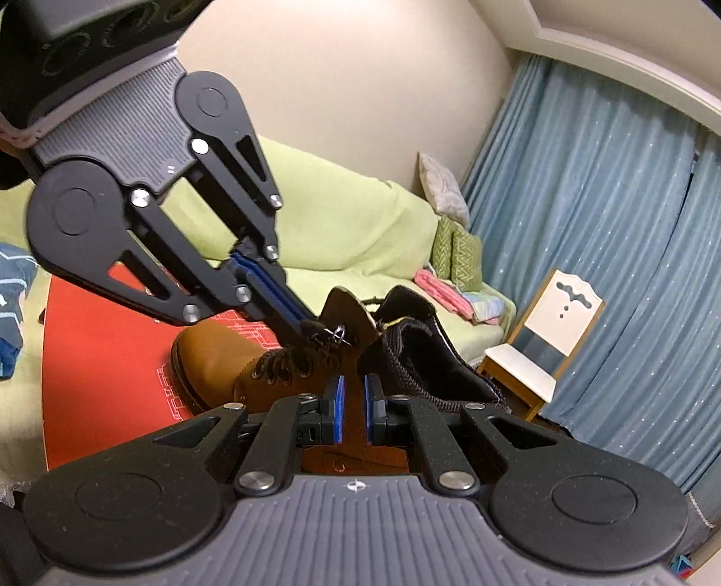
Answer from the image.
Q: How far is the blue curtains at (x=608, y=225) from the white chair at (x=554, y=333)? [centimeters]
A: 88.5 cm
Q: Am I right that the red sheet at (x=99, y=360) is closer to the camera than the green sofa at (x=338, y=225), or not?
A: yes
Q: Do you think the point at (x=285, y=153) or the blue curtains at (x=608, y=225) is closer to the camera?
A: the point at (x=285, y=153)
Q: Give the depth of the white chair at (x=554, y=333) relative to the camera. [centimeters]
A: 165.4 cm
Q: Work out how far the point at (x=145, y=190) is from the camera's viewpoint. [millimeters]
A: 103 mm
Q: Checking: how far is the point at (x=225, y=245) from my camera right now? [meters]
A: 1.102 m
